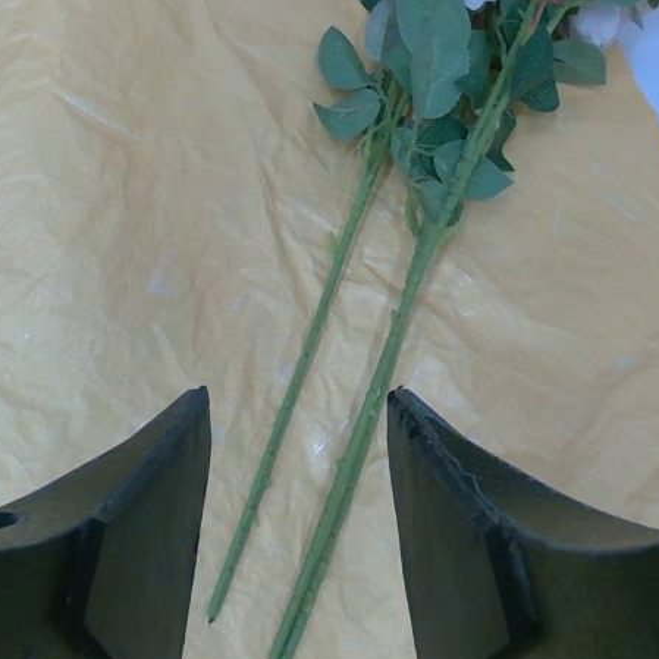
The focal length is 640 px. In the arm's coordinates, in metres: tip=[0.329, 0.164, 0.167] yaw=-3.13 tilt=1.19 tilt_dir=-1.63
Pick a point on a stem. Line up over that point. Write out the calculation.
Stem: pixel (438, 232)
Where the gripper would land: (246, 462)
Error right in the image ~ 0.086 m
Error up in the image ~ 0.105 m
Image right, in the arm's axes = (cos(yaw), sin(yaw)) = (cos(-3.13), sin(-3.13)) = (-1.000, -0.012)
Image up, in the arm's axes = (-sin(yaw), cos(yaw)) = (0.012, -1.000)
Move = error right * image right + error up * image up = 0.086 * (-1.000, -0.012) + 0.105 * (0.012, -1.000) = (-0.085, -0.106) m
New position = tip + move = (0.329, 0.164) + (-0.085, -0.106) = (0.244, 0.058) m
Length of the move = sqrt((-0.085)**2 + (-0.106)**2) = 0.136 m
Lined up before moving (within 0.02 m)? 0.136 >= 0.02, so no
